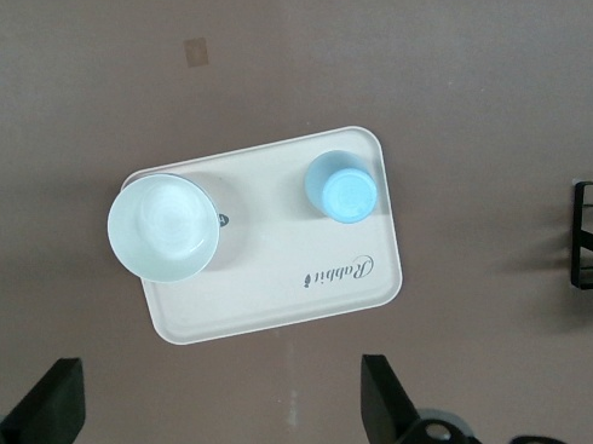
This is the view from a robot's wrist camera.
Query: Poking the white bowl-like cup at (162, 218) so it moves away from the image's vertical centre line: right or left side?
a: left
b: right
Result: b
Query: To close the horizontal gap between the light blue cup at (340, 188) and the gripper by moving only the gripper, should it be shifted left or right?
a: right
b: left
Result: a
Query: Suppose the light blue cup at (340, 188) is dragged straight away from the white bowl-like cup at (162, 218). Which way does it move in the camera's view, right or left?
a: left
b: right
Result: b
